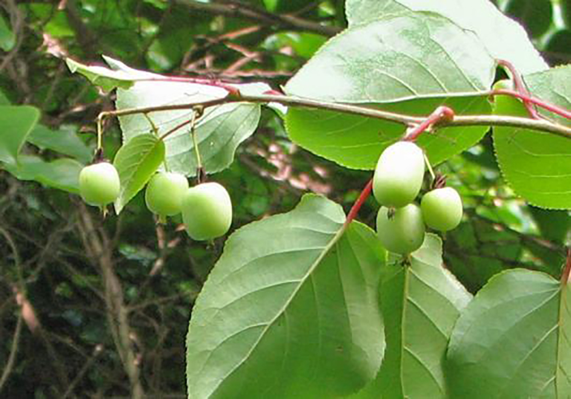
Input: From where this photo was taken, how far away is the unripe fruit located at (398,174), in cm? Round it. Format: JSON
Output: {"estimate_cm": 45}
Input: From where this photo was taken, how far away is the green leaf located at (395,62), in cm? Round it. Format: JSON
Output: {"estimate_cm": 50}
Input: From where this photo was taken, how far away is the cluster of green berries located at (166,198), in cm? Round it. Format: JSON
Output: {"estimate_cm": 54}
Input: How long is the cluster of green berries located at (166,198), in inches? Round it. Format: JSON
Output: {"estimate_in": 2}
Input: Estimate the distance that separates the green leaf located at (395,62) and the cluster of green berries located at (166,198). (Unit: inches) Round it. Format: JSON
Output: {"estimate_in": 4}
